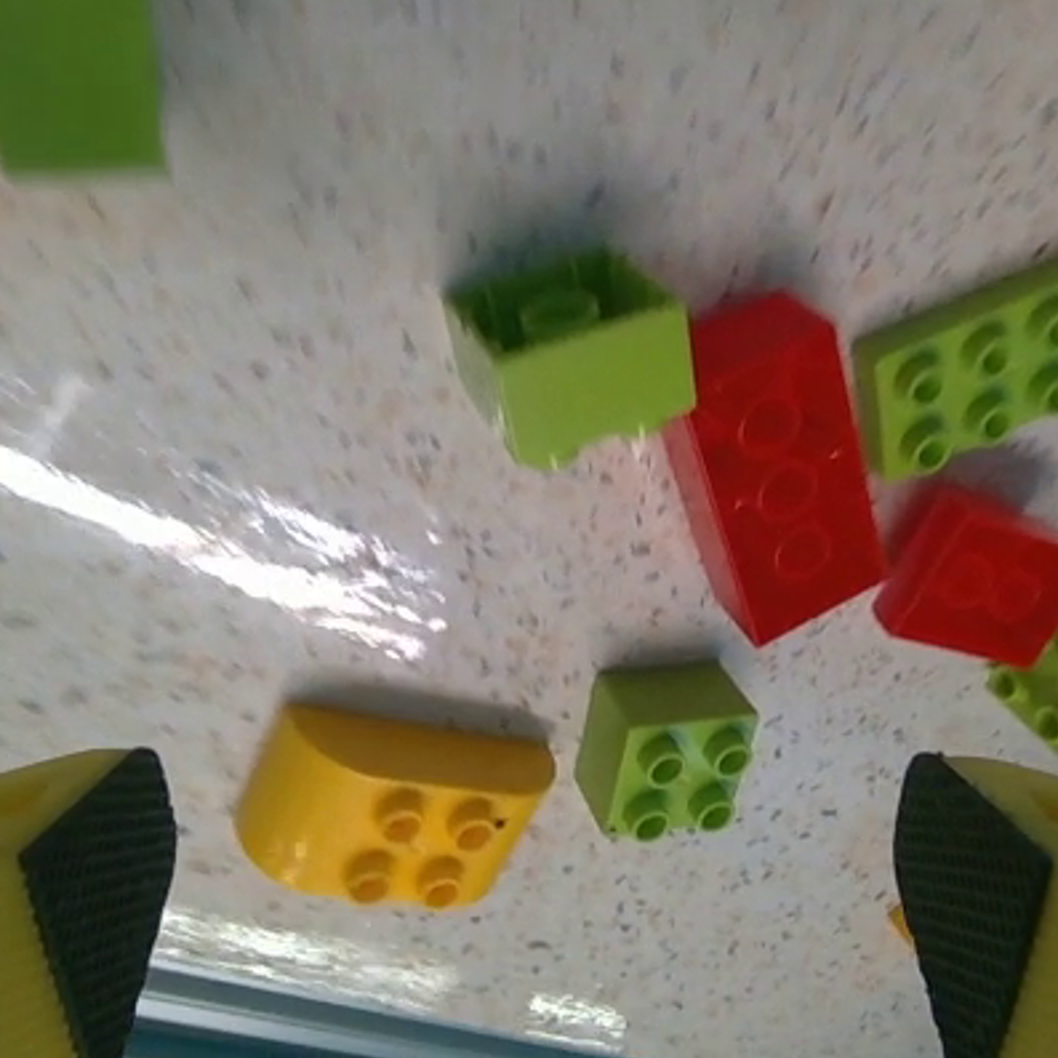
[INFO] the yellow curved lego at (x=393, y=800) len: 6 centimeters
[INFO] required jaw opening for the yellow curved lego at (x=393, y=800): 4 centimeters
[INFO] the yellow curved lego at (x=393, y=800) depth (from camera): 20 centimeters
